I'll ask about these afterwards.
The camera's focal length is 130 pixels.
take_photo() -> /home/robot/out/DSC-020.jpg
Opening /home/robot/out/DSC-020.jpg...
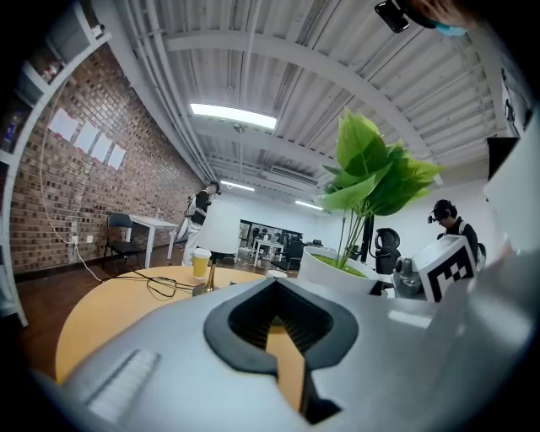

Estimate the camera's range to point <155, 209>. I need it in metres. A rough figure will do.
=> 2.1
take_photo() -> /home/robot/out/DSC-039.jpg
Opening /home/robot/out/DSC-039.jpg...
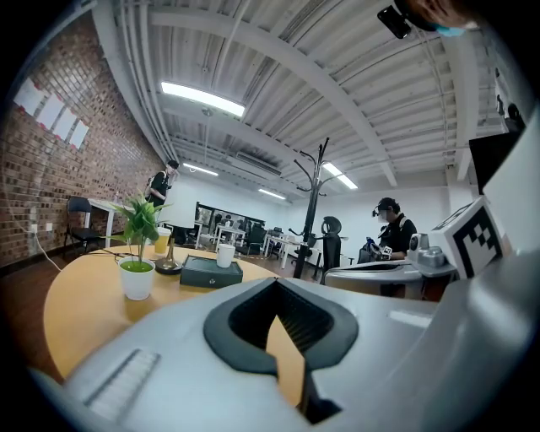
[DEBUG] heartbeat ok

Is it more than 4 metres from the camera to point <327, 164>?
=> No.
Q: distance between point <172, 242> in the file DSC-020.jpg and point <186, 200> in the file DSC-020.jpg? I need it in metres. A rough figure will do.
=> 1.7
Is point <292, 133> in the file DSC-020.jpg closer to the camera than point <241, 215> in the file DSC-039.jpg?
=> Yes.
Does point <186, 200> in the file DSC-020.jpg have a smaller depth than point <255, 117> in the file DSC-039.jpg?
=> No.
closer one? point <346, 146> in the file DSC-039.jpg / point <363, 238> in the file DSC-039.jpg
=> point <346, 146> in the file DSC-039.jpg
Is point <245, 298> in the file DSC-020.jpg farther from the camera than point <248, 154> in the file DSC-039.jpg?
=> No.
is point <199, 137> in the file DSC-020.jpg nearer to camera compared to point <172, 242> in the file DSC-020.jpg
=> No.
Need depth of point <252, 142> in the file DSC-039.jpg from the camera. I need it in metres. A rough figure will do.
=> 2.4
